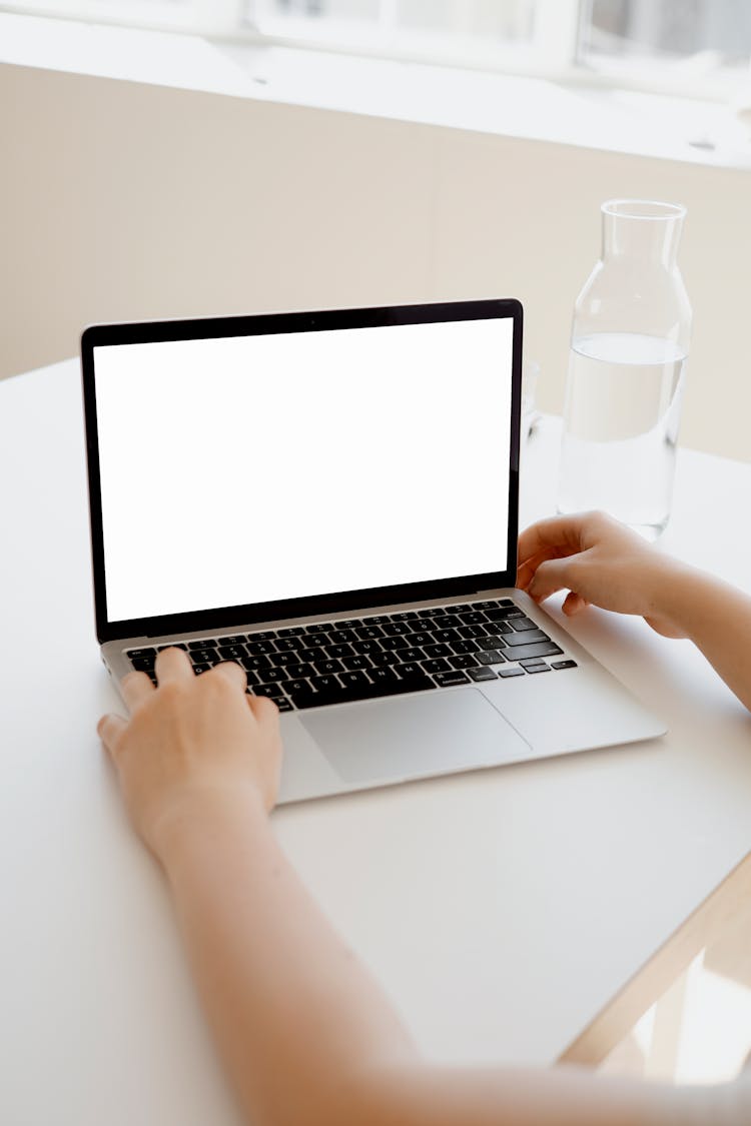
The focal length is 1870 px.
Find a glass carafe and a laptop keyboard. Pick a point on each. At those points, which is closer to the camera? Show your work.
Glass carafe: pixel (626, 368), depth ≈ 139.6 cm
Laptop keyboard: pixel (377, 652), depth ≈ 116.6 cm
Comparison: 116.6 < 139.6
Closer to the camera: laptop keyboard
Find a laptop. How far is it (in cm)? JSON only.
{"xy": [337, 538], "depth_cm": 119.7}
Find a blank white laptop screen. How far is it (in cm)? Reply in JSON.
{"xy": [303, 462], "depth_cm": 118.4}
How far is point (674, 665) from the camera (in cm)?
121.1
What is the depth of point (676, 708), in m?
1.160
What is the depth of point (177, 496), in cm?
115.0
